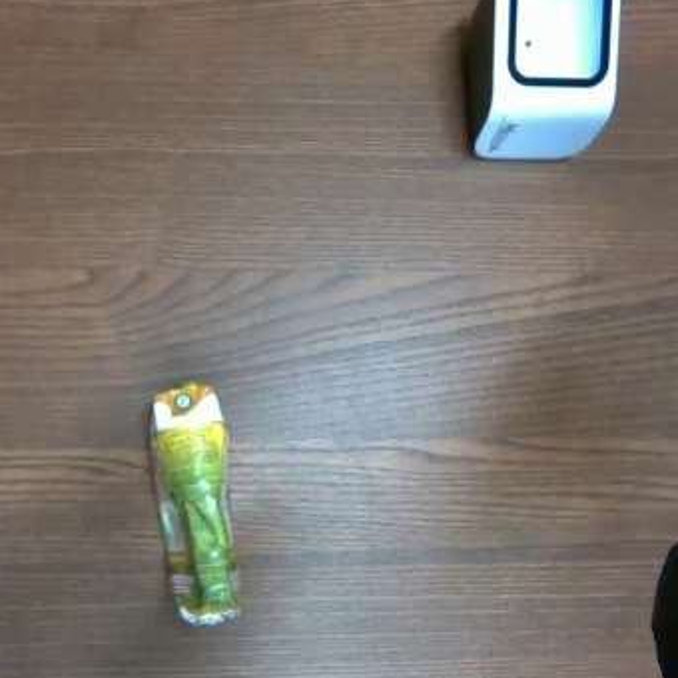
Operator: Looking at this picture, how long is the green packet?
Robot: 13.8 centimeters
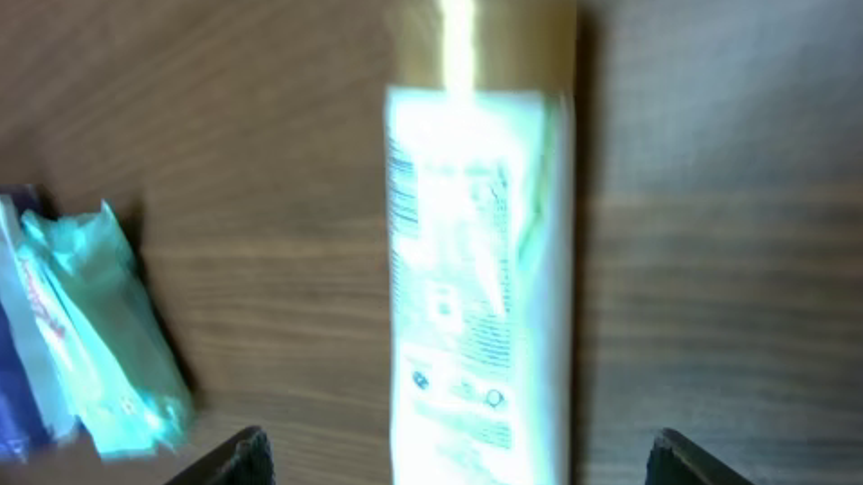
Operator: Looking at this picture, how long is the teal packet located at (x=127, y=392)?
Robot: 11.7 centimeters
